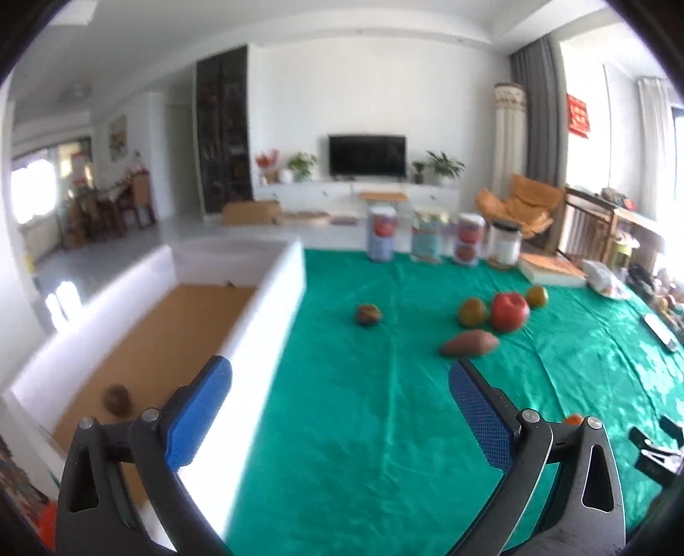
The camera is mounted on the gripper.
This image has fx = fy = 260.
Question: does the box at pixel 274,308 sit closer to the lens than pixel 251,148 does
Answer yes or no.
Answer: yes

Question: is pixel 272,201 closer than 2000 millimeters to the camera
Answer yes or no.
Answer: no

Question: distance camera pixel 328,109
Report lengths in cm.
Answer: 251.2 centimeters

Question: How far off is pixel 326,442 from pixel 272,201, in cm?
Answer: 280.7 centimeters

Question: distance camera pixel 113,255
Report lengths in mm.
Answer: 2261 millimeters

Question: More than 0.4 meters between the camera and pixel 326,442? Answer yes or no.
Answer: no

